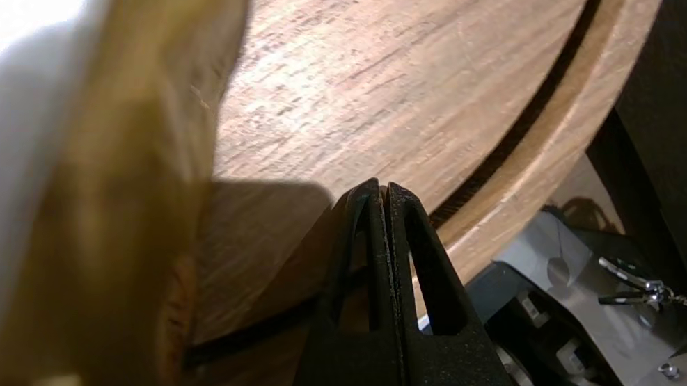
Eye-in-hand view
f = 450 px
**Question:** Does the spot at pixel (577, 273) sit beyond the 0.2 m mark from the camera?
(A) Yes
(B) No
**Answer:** (A)

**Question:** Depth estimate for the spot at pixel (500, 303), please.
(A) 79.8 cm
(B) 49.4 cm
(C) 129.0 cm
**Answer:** (B)

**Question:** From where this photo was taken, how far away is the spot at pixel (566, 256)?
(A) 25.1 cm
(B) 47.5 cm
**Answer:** (B)

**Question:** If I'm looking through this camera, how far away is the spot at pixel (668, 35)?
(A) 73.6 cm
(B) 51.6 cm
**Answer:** (B)

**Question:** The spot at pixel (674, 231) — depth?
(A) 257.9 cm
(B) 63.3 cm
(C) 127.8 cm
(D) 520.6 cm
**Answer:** (B)

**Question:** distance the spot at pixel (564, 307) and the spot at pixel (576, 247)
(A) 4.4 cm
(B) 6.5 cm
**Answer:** (B)

